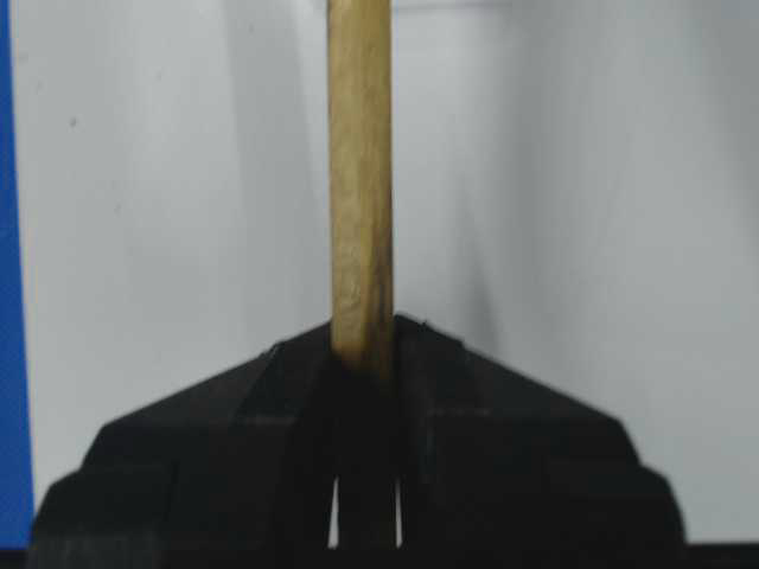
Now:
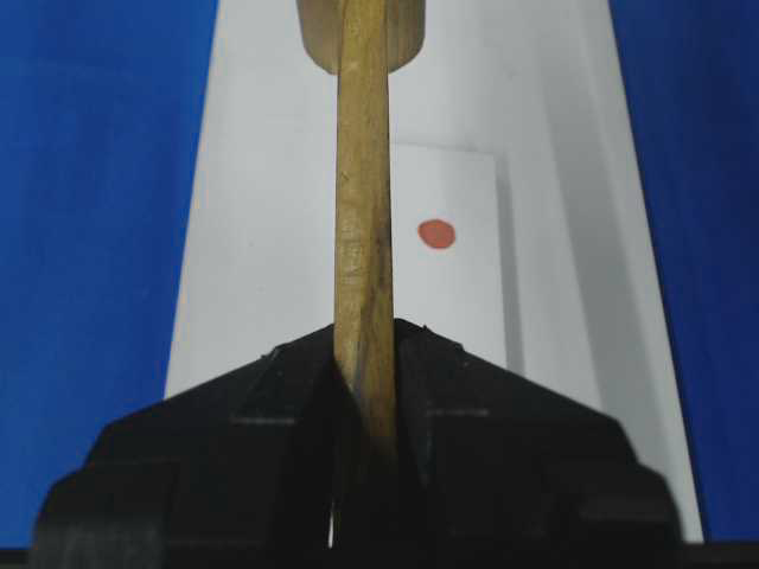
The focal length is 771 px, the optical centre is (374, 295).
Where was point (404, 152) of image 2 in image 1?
out of view
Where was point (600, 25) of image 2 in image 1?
out of view
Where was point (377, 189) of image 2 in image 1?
moved
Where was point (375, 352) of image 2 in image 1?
moved
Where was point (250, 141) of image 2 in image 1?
out of view
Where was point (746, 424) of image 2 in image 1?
out of view
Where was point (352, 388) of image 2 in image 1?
moved
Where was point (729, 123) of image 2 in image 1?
out of view
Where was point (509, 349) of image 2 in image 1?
out of view
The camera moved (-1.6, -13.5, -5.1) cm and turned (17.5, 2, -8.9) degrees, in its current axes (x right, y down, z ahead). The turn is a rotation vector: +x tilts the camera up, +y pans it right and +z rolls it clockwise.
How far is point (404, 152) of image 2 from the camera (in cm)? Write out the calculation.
Same point in image 1: out of view, so can't triangulate
Estimated depth ≈ 36.5 cm
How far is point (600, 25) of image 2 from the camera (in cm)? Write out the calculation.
Same point in image 1: out of view, so can't triangulate
Estimated depth ≈ 44.1 cm
